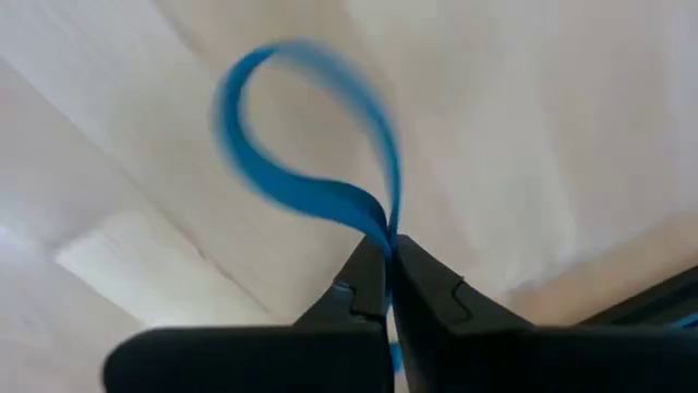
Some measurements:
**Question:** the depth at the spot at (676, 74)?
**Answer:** around 13.9 cm

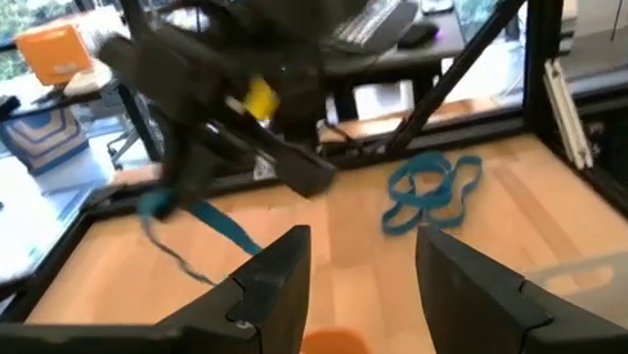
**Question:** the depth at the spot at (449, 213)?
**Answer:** around 51.0 cm

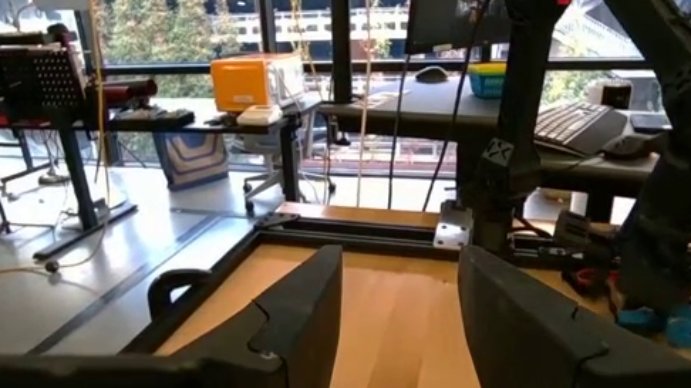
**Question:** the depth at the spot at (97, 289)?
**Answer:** around 227.8 cm

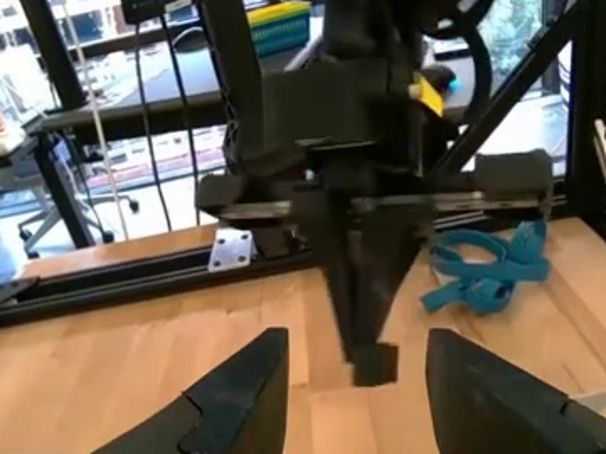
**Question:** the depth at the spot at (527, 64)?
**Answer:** around 54.1 cm

